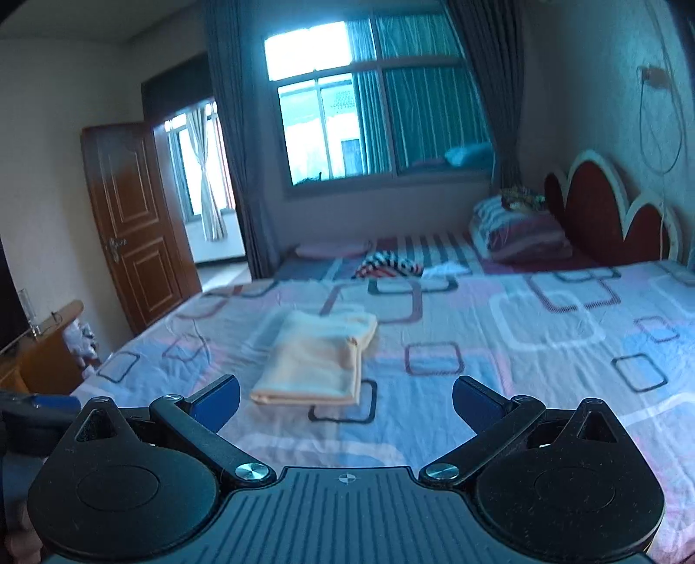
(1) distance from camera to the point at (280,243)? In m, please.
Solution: 2.530 m
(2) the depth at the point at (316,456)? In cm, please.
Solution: 40.7 cm
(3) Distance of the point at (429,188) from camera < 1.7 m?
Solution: No
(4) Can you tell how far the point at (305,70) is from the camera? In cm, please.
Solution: 204.4 cm
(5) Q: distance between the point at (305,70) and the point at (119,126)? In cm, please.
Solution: 159.7 cm
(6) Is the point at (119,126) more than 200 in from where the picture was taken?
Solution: No
